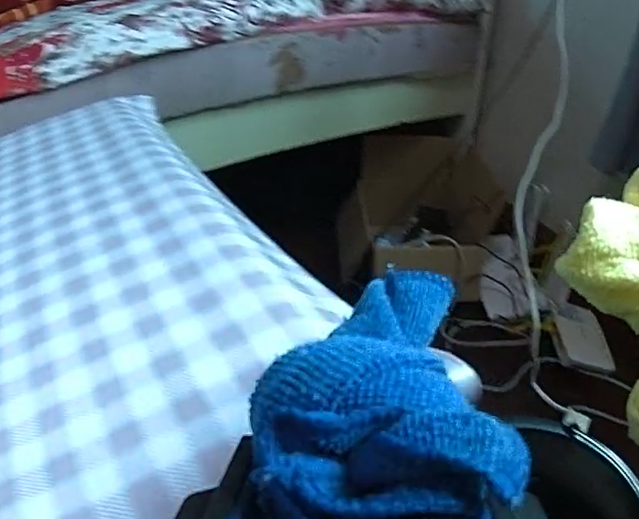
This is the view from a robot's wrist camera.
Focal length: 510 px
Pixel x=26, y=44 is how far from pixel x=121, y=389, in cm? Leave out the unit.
61.6

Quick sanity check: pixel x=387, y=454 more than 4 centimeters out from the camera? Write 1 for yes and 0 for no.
1

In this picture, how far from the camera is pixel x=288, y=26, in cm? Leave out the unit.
71.8

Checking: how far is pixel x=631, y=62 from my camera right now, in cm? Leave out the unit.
55.7

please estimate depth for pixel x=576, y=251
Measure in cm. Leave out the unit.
15.7

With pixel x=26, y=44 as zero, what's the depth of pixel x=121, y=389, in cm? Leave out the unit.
-37.8

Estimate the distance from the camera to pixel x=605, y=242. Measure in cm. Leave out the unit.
14.9

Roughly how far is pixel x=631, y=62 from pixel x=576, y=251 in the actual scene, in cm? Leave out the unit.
58.6

